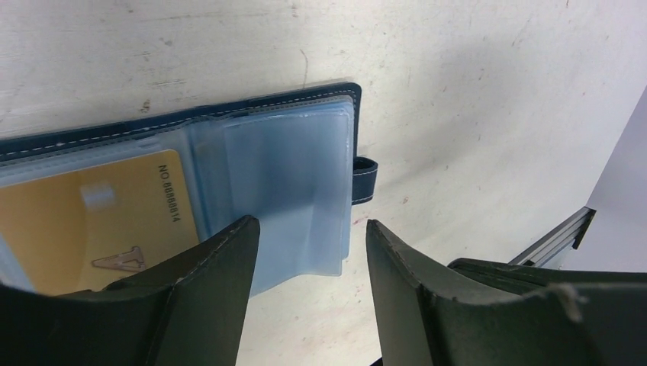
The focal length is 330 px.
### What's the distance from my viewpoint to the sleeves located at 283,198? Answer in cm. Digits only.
15.4

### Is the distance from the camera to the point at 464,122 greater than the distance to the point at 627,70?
nope

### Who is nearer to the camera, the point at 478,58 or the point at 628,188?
point at 478,58

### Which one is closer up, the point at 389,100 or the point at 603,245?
point at 389,100

